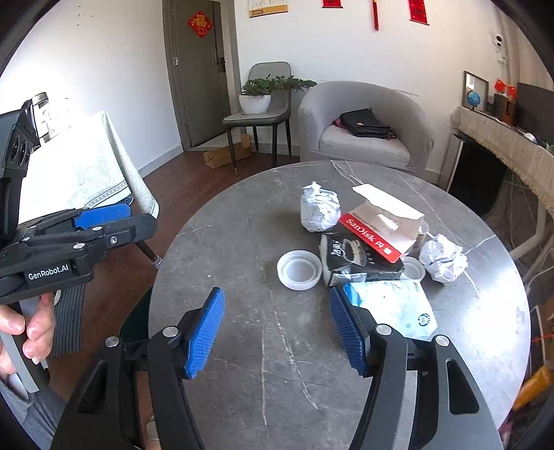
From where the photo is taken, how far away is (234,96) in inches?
94.70

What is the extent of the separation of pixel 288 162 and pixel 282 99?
510mm

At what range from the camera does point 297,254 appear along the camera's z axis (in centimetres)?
20.5

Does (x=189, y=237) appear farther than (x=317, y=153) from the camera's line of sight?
No

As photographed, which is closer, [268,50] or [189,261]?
[189,261]

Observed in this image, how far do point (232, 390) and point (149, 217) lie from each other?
0.139 m

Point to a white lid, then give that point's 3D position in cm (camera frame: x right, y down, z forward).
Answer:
[299, 270], at (2.2, 3.4, 19.7)

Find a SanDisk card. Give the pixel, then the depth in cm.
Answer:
(381, 221), 20.7 cm

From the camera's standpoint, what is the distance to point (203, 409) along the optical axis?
106 mm

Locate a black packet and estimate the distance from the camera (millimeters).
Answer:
(356,259), 173 millimeters

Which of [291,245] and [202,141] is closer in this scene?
[291,245]

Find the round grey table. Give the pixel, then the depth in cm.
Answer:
(242,346), 14.7 cm

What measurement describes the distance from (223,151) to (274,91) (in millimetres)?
702

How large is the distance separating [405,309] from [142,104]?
7.643ft

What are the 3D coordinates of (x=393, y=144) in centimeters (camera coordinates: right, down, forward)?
(62.9, -47.6, 94.7)

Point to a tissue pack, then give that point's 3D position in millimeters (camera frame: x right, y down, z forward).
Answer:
[391,308], at (92, 60, 145)

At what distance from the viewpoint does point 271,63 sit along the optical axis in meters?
1.241

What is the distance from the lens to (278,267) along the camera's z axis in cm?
19.5

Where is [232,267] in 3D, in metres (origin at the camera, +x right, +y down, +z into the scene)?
(-0.044, 0.034, 0.208)

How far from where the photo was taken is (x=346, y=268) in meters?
0.166

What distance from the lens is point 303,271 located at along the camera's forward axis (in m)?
0.196

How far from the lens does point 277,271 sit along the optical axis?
20.1 cm
